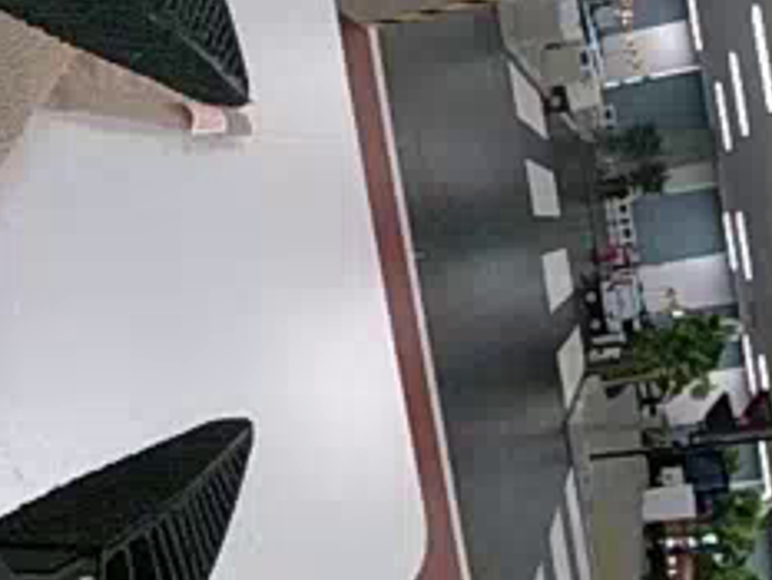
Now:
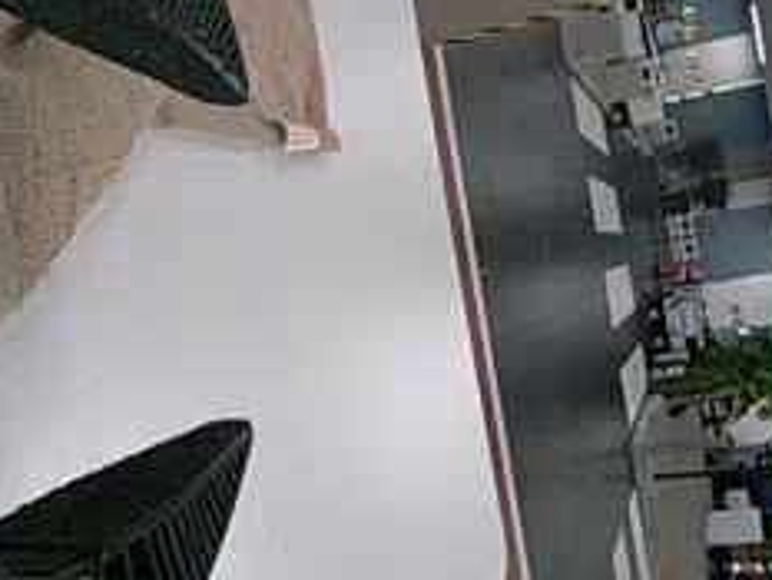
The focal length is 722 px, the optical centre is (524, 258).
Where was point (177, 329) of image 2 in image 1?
[75, 317]
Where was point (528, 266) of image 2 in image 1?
[464, 252]
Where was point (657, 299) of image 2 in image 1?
[595, 283]
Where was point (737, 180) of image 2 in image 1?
[672, 166]
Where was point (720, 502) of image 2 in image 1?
[655, 479]
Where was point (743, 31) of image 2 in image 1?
[680, 18]
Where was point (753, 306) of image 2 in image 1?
[688, 289]
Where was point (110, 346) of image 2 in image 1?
[2, 334]
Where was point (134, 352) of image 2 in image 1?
[28, 341]
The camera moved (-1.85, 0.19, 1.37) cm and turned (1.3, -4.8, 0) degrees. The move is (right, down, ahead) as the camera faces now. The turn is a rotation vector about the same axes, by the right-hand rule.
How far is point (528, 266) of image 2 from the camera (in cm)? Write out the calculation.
Same point in image 1: (464, 252)
Lens distortion: small
Without the rotation = (464, 252) rotated by (-1.3, 4.8, 0) degrees = (525, 268)
Shift in x = 525 - 528 = -3 px, too small to triangulate
Estimated depth ≈ 421.4 cm
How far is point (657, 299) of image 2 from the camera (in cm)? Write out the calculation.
Same point in image 1: (595, 283)
Lens distortion: small
Without the rotation = (595, 283) rotated by (-1.3, 4.8, 0) degrees = (657, 300)
Shift in y = 300 - 299 = 1 px, too small to triangulate
Estimated depth ≈ 1054.8 cm
